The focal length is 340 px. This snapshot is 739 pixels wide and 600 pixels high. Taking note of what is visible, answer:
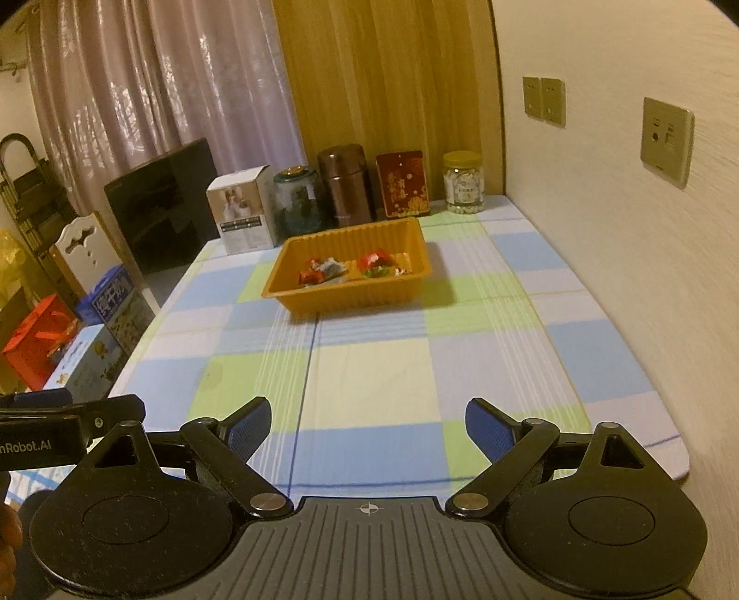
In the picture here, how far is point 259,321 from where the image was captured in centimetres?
58.7

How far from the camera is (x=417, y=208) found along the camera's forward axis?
0.785m

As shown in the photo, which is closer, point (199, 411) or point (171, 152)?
point (199, 411)

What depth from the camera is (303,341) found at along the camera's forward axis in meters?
0.531

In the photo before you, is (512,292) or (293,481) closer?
(293,481)

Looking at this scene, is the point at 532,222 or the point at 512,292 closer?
the point at 512,292

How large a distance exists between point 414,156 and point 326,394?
55.0 centimetres

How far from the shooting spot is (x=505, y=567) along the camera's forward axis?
0.130 ft

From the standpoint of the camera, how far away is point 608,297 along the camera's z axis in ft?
1.460

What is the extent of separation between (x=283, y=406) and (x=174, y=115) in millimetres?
1699

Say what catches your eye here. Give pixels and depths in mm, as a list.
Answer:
- orange ribbed tray (324, 300): 551 mm
- checked tablecloth (370, 379): 449 mm

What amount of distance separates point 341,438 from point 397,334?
0.183 meters

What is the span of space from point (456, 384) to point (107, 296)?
1.044 meters

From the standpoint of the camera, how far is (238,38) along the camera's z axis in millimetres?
1134

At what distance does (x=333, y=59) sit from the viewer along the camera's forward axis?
0.628m

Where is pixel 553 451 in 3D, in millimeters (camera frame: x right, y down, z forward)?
(49, 35, 78)

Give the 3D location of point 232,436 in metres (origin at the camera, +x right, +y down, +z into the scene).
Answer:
(-0.040, 0.034, 0.091)

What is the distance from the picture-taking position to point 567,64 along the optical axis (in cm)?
37.0
